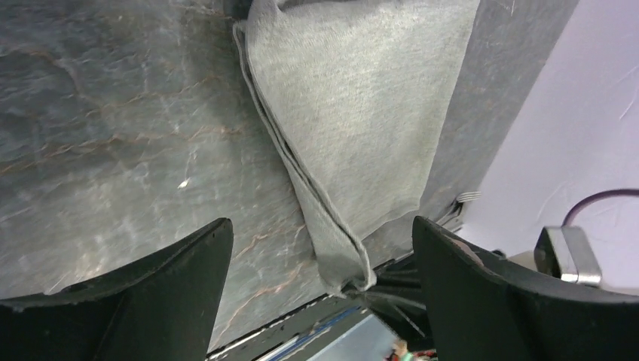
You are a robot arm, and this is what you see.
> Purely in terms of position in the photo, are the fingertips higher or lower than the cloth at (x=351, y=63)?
lower
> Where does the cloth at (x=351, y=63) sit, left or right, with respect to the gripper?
right
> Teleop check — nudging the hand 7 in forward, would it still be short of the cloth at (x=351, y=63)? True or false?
false
